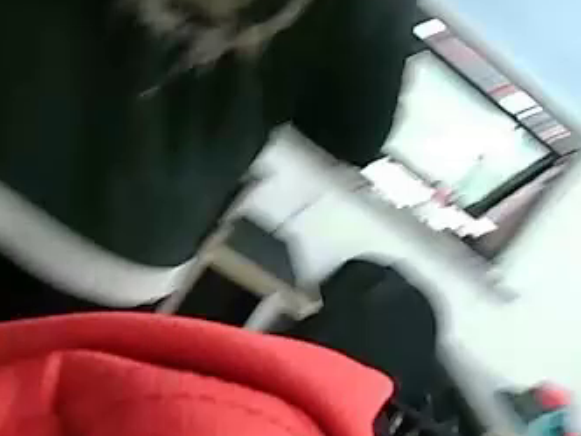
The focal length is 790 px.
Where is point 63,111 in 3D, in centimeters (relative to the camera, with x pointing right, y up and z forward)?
(-14.9, 7.0, 56.1)

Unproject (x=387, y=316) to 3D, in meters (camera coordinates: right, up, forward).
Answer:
(0.236, -0.239, 1.908)

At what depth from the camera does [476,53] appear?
2.11 meters

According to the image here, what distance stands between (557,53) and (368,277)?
2.657 feet

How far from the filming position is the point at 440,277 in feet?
7.33

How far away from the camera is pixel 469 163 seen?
7.114 ft

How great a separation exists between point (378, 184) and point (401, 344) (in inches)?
18.89

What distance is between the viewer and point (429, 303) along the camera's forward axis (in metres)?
1.91

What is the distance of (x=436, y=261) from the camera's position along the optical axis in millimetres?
2216

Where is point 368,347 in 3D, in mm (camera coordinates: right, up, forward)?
(187, -314, 1895)

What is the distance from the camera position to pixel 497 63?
2115 mm

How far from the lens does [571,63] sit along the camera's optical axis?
212.9 centimetres

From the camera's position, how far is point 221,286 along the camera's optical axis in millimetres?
1752

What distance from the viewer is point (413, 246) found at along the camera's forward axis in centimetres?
220.2

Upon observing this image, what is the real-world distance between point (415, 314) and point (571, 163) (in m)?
0.69

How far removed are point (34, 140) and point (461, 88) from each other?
67.14 inches
